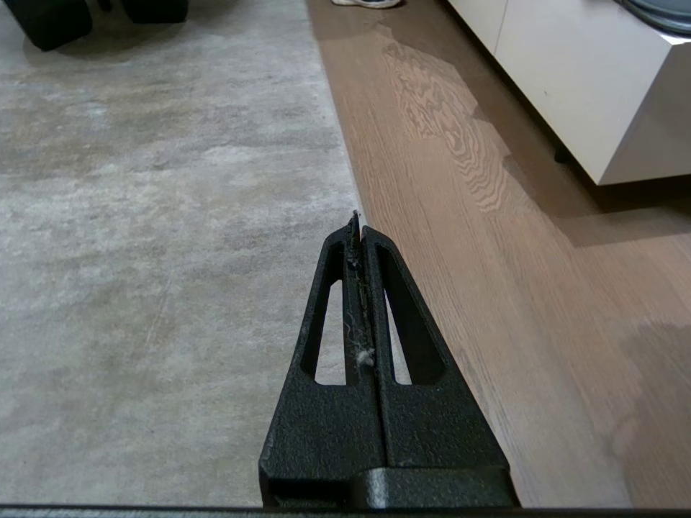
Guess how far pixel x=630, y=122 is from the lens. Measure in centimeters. 87.3
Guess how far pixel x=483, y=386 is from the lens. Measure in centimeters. 80.3
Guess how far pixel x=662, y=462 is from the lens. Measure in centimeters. 73.1
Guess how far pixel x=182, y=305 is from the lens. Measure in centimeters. 89.6
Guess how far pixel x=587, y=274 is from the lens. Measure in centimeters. 97.3
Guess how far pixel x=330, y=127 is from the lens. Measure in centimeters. 129.5
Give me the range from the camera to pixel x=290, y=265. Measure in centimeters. 97.0
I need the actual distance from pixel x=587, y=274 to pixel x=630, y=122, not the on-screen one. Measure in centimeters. 29.8
